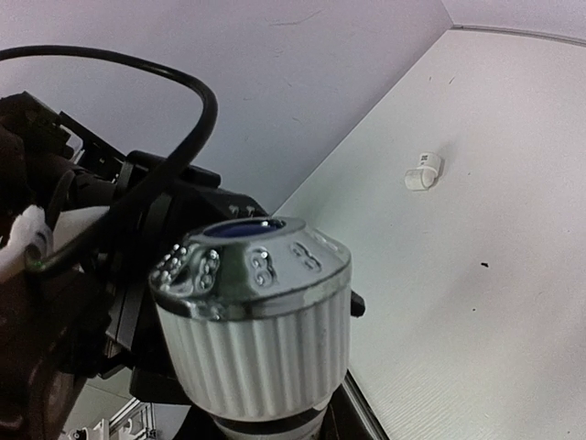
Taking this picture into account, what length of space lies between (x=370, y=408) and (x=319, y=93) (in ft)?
2.044

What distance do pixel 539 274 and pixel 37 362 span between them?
1.383 feet

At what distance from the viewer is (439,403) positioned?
294 mm

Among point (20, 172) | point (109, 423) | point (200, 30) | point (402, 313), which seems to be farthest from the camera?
point (109, 423)

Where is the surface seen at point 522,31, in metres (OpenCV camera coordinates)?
(0.526, -0.421, 0.477)

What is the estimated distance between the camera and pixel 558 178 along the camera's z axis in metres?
0.311

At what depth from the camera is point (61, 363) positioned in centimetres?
5.3

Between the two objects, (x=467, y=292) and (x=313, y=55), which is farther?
(x=313, y=55)

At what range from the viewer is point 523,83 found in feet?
1.370

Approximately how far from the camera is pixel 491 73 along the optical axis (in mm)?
484

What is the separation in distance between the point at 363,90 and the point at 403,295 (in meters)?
0.507

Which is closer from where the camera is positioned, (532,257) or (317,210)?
(532,257)

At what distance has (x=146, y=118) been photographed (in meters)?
0.586

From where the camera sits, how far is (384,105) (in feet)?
2.228

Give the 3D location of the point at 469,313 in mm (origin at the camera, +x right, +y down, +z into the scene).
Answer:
(224, 114, 330)

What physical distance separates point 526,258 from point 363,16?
61.5 cm

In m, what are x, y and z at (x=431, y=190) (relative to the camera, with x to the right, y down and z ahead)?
(0.233, -0.049, 0.469)

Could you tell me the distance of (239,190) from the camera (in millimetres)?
726

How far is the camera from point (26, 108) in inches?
5.62

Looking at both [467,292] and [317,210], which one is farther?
[317,210]

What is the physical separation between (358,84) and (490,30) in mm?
372

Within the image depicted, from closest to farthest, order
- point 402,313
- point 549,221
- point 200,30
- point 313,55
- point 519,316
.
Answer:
point 519,316, point 549,221, point 402,313, point 200,30, point 313,55

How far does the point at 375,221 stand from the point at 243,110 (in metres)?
0.361
